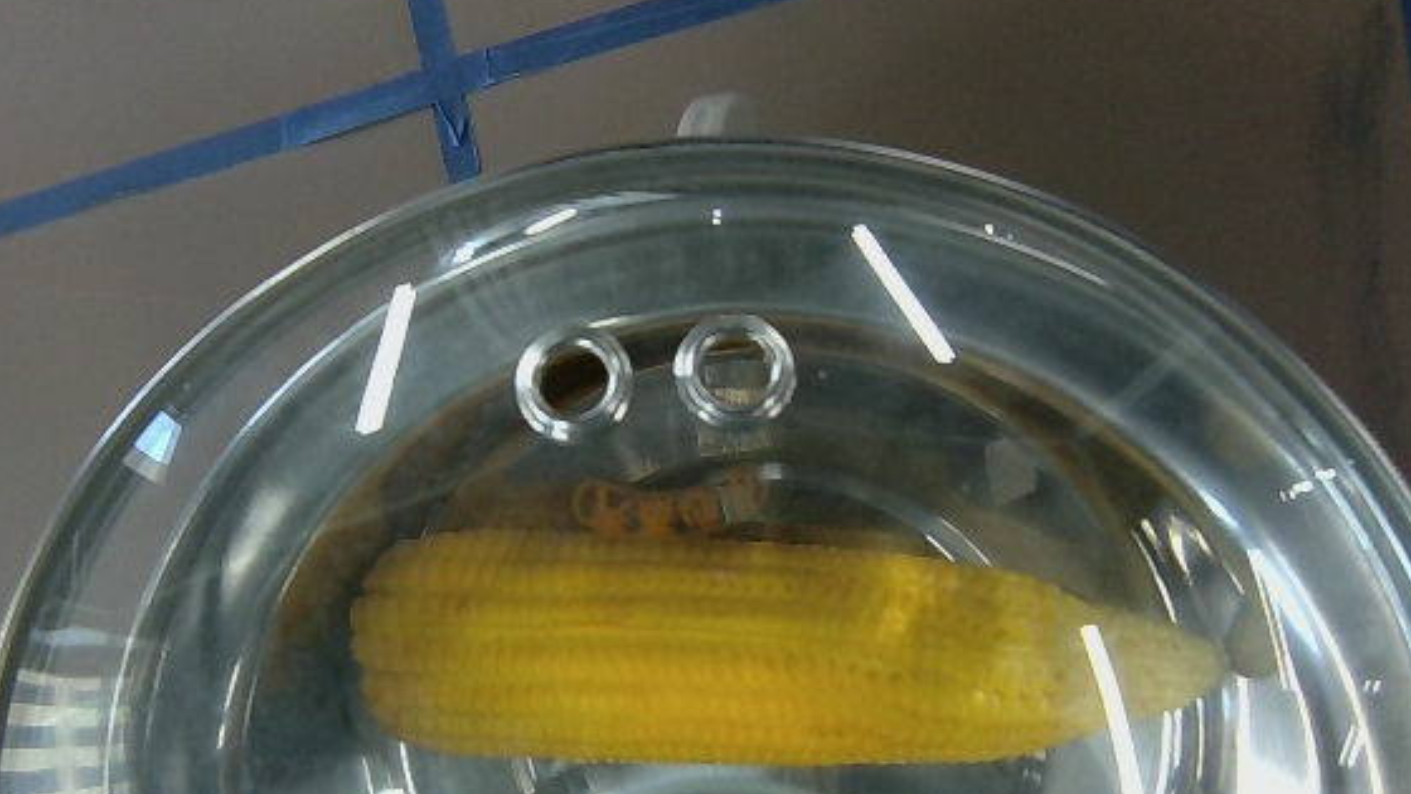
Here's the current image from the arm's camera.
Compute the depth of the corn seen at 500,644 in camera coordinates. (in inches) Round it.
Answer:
10 inches
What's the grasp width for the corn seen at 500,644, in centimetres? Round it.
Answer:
5 centimetres
